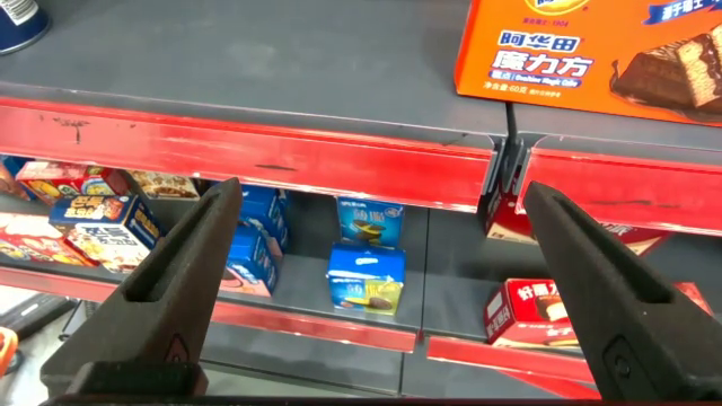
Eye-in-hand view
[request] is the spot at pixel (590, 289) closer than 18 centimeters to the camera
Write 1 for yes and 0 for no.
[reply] 1
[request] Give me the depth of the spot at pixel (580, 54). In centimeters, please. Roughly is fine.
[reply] 18 centimeters
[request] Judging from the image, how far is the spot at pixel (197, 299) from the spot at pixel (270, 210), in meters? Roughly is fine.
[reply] 0.45 meters
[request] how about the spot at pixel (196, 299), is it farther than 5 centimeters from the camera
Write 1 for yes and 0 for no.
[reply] 1
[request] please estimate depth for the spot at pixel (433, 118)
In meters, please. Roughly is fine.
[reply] 0.21 meters
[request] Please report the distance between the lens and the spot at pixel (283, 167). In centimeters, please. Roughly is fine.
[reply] 23 centimeters
